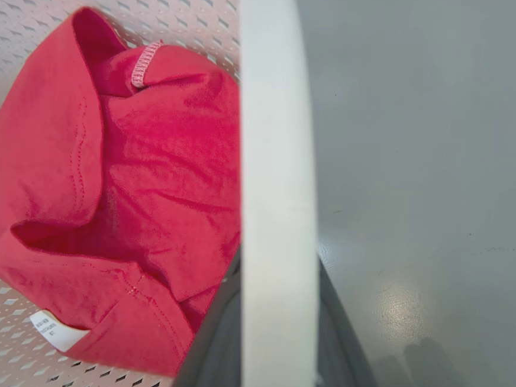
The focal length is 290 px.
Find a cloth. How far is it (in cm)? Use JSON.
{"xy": [109, 203], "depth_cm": 14.9}
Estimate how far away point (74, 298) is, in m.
0.15
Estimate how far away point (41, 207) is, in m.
0.14
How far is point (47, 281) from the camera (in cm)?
13.9
